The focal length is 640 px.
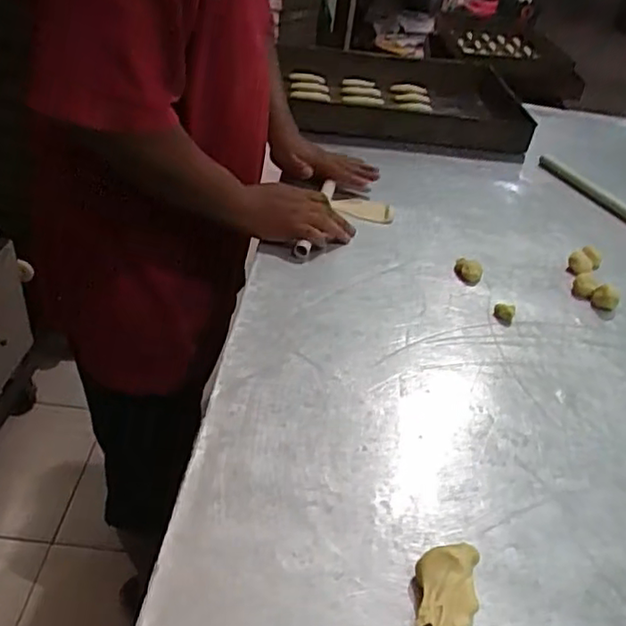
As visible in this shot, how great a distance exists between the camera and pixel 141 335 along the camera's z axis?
167.0 cm

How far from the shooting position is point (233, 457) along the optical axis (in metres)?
0.57

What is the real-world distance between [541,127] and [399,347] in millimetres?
878

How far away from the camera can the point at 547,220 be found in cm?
100.4

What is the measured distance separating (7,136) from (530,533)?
128.4 centimetres

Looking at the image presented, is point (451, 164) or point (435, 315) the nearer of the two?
point (435, 315)

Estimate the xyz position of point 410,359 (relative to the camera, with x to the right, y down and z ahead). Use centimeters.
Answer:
(10.7, 5.1, 70.2)

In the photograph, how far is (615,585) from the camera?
1.685 ft

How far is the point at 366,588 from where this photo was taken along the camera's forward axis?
48.9 centimetres

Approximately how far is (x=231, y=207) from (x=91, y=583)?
0.94 metres

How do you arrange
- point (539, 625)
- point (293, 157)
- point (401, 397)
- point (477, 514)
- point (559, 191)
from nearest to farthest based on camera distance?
point (539, 625) < point (477, 514) < point (401, 397) < point (293, 157) < point (559, 191)

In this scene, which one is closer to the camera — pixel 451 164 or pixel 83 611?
pixel 451 164

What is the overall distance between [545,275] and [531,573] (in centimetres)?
47.1

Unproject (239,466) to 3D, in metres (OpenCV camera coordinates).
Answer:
(-0.064, 0.134, 0.560)

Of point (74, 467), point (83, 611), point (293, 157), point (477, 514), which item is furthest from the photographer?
point (74, 467)

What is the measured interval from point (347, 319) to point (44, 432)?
3.758 ft

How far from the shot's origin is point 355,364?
68.7 centimetres

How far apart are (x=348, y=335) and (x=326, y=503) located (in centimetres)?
22.6

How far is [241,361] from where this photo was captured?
0.66 m

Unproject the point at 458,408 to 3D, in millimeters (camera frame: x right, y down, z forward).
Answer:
(148, 97, 651)

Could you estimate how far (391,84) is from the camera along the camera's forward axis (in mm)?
1317

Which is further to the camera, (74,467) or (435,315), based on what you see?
(74,467)

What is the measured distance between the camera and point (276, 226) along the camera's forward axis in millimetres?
851
